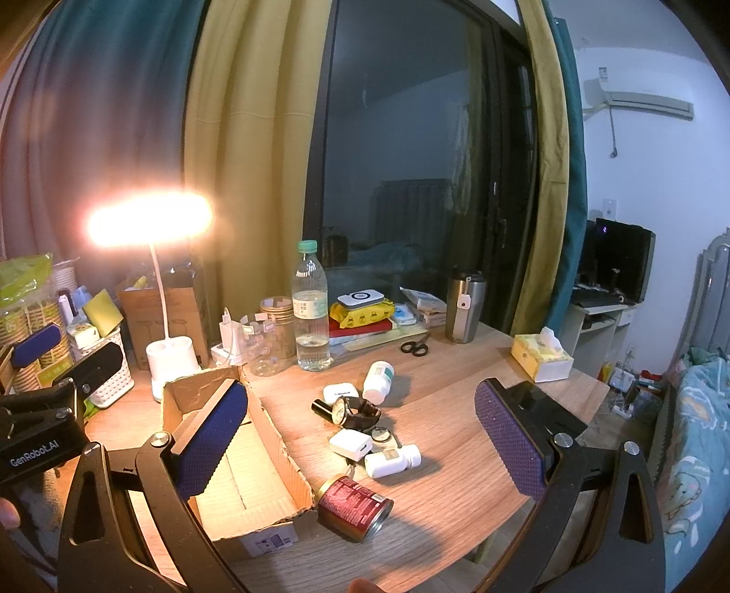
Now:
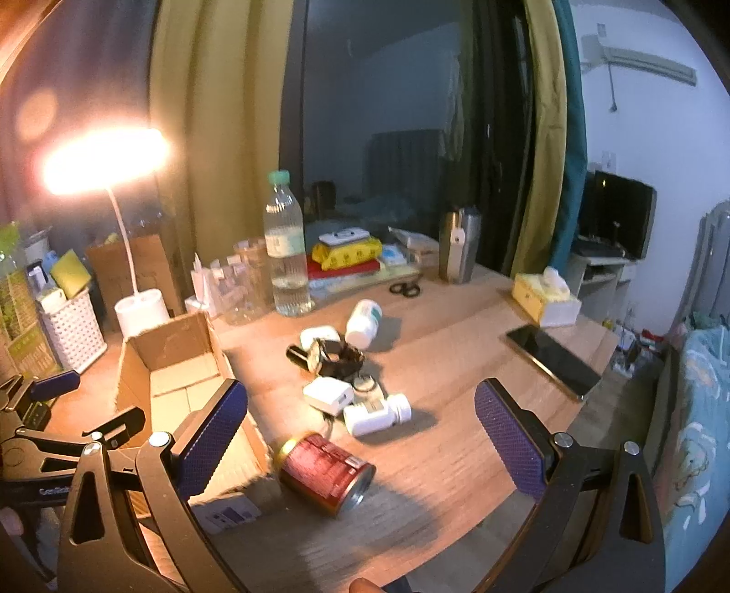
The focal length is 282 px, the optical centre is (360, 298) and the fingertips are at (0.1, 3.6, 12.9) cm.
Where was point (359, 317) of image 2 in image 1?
[374, 376]
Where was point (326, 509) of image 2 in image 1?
[354, 535]
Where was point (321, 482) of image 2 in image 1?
[352, 513]
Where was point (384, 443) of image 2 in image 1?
[397, 484]
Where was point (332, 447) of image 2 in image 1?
[360, 486]
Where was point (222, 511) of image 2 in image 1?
[270, 537]
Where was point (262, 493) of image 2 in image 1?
[303, 523]
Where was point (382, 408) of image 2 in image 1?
[397, 456]
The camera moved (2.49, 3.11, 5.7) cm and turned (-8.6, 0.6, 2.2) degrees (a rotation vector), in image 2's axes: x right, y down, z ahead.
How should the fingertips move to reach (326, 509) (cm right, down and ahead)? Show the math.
In image 1: (354, 535)
Lens distortion: too large to triangulate
Estimated depth ≈ 15.8 cm
Right of the camera ≈ -2.4 cm
Down from the camera ≈ 15.0 cm
From the fingertips = (right, down, depth) - fingertips = (-2.4, 15.0, 15.8) - (0.1, 3.6, 12.9) = (-2.5, 11.4, 2.9) cm
Between the fingers? no
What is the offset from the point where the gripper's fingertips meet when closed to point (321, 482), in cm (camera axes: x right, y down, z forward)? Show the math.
In image 1: (352, 513)
Lens distortion: too large to triangulate
Estimated depth ≈ 16.4 cm
Right of the camera ≈ -2.7 cm
Down from the camera ≈ 12.8 cm
From the fingertips = (right, down, depth) - fingertips = (-2.7, 12.8, 16.4) - (0.1, 3.6, 12.9) = (-2.8, 9.2, 3.5) cm
Between the fingers? no
